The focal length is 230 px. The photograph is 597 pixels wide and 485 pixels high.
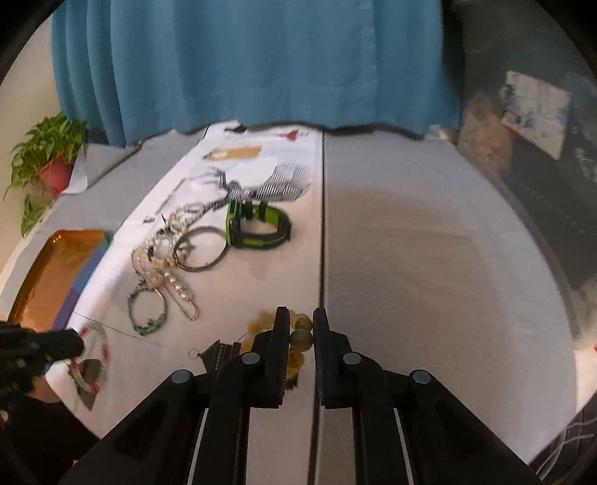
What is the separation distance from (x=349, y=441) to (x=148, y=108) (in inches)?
33.40

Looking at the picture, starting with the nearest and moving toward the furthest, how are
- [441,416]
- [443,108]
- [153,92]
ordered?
[441,416] < [443,108] < [153,92]

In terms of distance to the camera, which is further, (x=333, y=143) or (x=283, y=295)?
(x=333, y=143)

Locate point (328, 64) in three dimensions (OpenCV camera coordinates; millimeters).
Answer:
(58, -377, 344)

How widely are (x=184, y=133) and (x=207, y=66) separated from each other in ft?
0.704

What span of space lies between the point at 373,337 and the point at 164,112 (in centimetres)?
76.9

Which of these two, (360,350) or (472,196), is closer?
(360,350)

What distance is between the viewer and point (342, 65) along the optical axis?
0.338 m

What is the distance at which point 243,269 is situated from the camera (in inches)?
8.67

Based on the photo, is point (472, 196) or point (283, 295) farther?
point (472, 196)

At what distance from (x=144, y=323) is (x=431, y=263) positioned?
0.975 ft

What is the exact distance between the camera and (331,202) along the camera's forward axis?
29.1 cm

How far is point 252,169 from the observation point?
366 millimetres

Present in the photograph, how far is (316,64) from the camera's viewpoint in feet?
1.169

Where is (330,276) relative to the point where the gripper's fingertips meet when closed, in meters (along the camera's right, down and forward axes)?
(0.027, -0.014, 0.082)

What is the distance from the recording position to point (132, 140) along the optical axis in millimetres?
530

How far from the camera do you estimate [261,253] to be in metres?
0.235

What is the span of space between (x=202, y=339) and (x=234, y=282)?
63mm

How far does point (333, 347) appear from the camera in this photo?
0.079 metres

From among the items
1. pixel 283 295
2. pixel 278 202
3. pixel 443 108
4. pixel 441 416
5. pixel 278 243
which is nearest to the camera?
pixel 441 416

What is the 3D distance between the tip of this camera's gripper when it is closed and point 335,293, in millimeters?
76

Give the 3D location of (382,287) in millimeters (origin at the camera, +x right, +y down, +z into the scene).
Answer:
(76, 32, 200)

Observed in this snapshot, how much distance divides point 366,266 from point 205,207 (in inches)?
8.87

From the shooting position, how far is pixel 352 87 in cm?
37.4

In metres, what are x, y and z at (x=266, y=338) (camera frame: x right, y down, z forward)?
(-0.013, 0.035, 0.087)

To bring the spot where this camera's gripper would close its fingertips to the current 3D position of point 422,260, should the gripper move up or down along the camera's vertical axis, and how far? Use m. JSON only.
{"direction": "up", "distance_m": 0.028}

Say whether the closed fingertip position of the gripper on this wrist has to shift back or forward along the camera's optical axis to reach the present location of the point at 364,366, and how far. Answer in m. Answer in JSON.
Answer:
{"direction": "back", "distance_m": 0.063}
